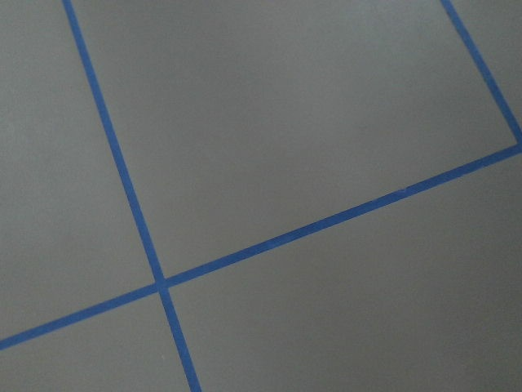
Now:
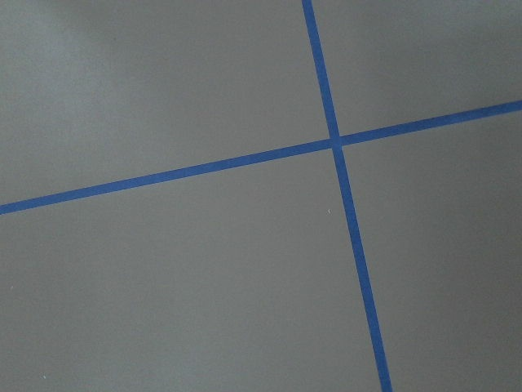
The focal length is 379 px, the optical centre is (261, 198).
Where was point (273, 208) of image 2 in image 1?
[108, 363]
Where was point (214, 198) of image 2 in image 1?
[48, 362]
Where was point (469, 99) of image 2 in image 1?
[281, 223]
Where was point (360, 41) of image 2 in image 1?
[172, 182]
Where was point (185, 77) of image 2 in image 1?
[9, 242]
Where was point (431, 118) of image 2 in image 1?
[249, 247]
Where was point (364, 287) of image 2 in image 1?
out of view
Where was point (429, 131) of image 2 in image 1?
[248, 260]
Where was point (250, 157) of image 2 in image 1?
[80, 313]
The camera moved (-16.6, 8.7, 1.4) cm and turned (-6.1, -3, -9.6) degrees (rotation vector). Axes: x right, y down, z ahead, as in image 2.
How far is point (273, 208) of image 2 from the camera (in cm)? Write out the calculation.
Match in image 1: (108, 363)
Lens distortion: small
With the camera's turn undone = (108, 363) rotated by (6.1, 3, 9.6) degrees = (115, 290)
Parallax in x = 115 - 273 = -158 px
Pixels from centre = 115 - 261 = -146 px
Depth = (focal length * move right - pixels from centre * move ahead) / parallax = (379 * (-16.6) - (-146) * 1.4) / (-158) = (-6291.4 - (-204.4)) / (-158) = -6087 / (-158) = 38.5 cm
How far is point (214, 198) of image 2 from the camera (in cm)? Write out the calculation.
Match in image 1: (48, 362)
Lens distortion: small
With the camera's turn undone = (48, 362) rotated by (6.1, 3, 9.6) degrees = (61, 279)
Parallax in x = 61 - 214 = -153 px
Pixels from centre = 61 - 261 = -200 px
Depth = (focal length * move right - pixels from centre * move ahead) / parallax = (379 * (-16.6) - (-200) * 1.4) / (-153) = (-6291.4 - (-280)) / (-153) = -6011.4 / (-153) = 39.3 cm
